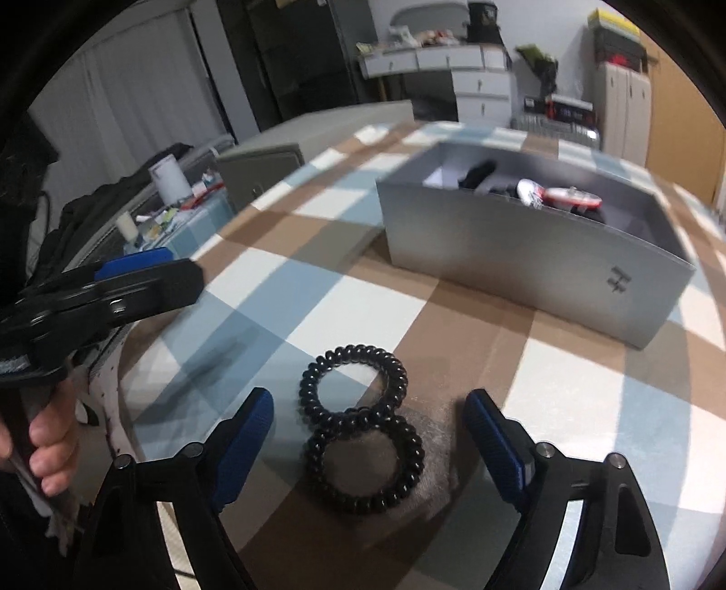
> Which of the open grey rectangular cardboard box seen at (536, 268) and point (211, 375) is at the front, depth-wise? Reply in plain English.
The open grey rectangular cardboard box seen at (536, 268), it seems.
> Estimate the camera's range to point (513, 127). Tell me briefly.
Looks like 103.5 centimetres.
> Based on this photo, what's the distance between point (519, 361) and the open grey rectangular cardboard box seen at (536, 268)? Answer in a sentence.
I'd say 4.9 centimetres.
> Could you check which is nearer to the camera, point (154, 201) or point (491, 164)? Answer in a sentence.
Point (491, 164) is nearer.
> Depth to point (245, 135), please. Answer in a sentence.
It's roughly 236.5 centimetres from the lens.
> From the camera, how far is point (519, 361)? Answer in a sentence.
Its depth is about 12.6 centimetres.
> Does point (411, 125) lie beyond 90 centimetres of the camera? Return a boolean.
False
